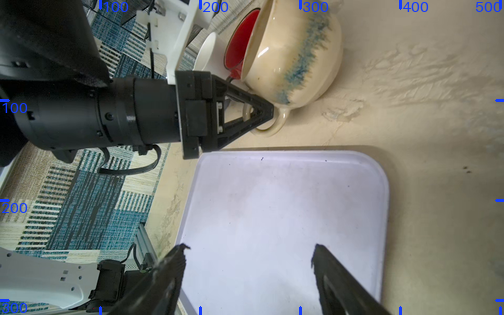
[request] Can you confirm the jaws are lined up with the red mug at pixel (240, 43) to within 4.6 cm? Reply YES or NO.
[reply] NO
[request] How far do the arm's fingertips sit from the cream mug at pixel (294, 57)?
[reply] 14.6 cm
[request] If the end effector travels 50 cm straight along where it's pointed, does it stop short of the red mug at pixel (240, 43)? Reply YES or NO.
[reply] NO
